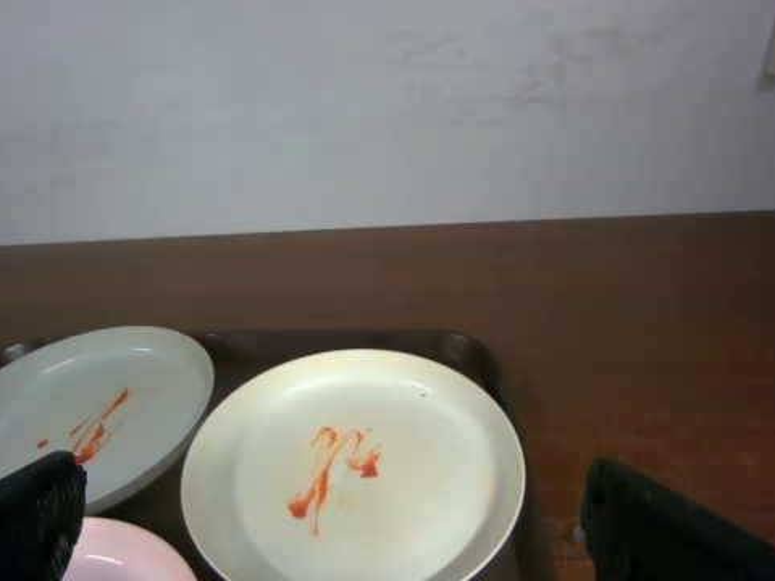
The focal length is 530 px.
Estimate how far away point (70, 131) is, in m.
0.616
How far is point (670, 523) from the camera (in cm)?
7.0
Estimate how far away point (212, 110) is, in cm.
58.6
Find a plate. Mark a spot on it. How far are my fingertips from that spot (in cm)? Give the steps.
Where the fingertips would meet: at (328, 480), depth: about 9.5 cm
Plate: at (354, 481), depth: about 29.7 cm
Ahead = object depth - fingertip depth = 29.7 - 9.5 = 20.2 cm
Right of the fingertips: about 1.4 cm
Down from the fingertips: about 7.5 cm
Distance = sqrt(ahead^2 + right^2 + down^2) = sqrt(20.2^2 + 1.4^2 + 7.5^2) = 21.6 cm
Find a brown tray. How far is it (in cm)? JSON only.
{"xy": [246, 354], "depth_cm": 42.2}
